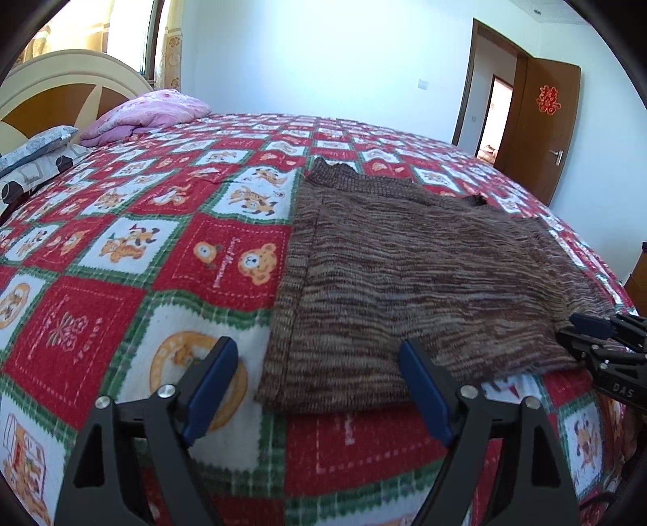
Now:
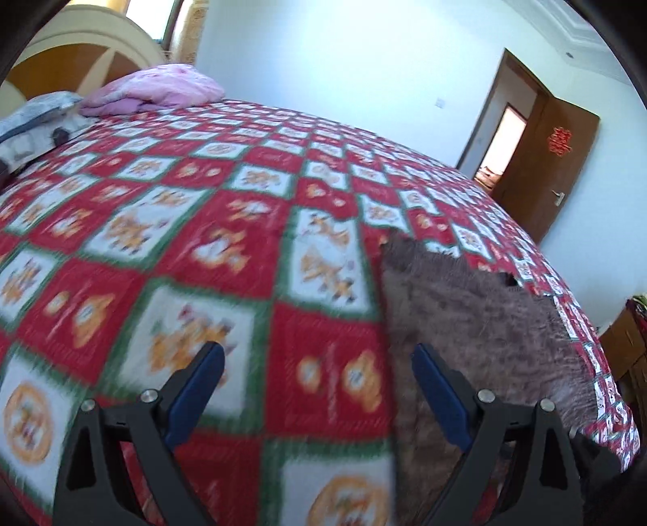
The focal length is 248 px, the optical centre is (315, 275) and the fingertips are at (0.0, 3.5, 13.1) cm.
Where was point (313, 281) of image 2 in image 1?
[237, 203]
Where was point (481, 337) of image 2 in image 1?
[418, 230]
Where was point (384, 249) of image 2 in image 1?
[308, 175]
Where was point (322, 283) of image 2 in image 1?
[244, 203]
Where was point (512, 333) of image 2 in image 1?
[469, 231]
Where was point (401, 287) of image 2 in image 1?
[317, 195]
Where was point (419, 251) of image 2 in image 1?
[347, 173]
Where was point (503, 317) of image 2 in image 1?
[456, 219]
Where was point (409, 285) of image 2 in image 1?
[326, 193]
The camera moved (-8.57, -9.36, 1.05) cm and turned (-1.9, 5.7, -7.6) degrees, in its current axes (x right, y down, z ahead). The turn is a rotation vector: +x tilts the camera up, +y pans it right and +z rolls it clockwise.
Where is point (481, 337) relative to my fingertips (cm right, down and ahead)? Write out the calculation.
In image 1: (418, 230)
Lens distortion: too large to triangulate
Estimated depth ~ 19.4 cm
Right of the camera ~ 15.8 cm
Down from the camera ~ 5.9 cm
From the fingertips = (right, down, depth) - fingertips = (15.8, 5.9, 19.4) - (0.0, 3.5, 13.1) = (15.8, 2.4, 6.3) cm
Between the fingers? no
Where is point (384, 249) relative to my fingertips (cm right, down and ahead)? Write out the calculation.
In image 1: (308, 175)
Lens distortion: small
Corrected for the turn = (308, 175) rotated by (1.9, -5.7, 7.6) degrees = (297, 163)
Parallax in x = 297 - 384 = -87 px
Pixels from centre = 297 - 315 = -18 px
Depth = (focal length * move right - pixels from centre * move ahead) / parallax = (248 * (-8.57) - (-18) * 1.05) / (-87) = (-2125.36 - (-18.9)) / (-87) = -2106.46 / (-87) = 24.2 cm
Right of the camera ~ 6.9 cm
Down from the camera ~ -2.7 cm
From the fingertips = (right, down, depth) - fingertips = (6.9, -2.7, 24.2) - (0.0, 3.5, 13.1) = (6.9, -6.2, 11.1) cm
Between the fingers? no
